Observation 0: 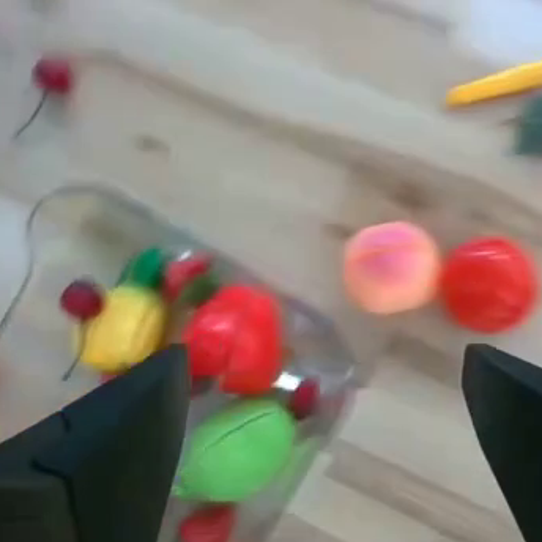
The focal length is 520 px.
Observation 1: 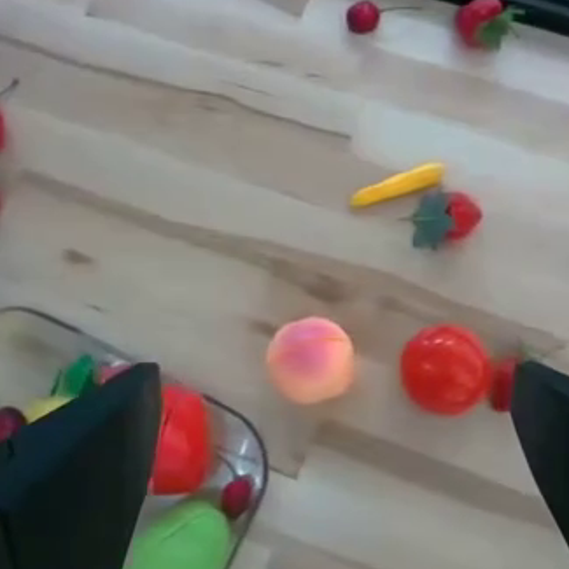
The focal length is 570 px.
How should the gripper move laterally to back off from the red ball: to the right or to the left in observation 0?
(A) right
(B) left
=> B
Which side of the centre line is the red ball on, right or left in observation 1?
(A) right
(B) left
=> A
